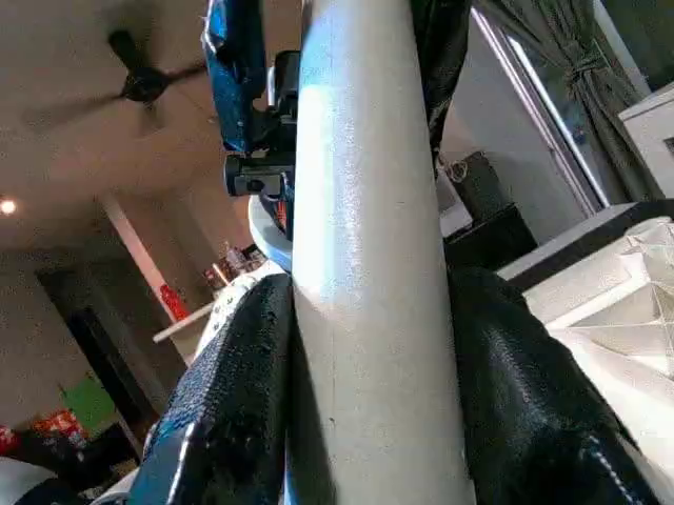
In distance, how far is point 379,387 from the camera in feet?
0.25

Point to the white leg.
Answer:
[369, 262]
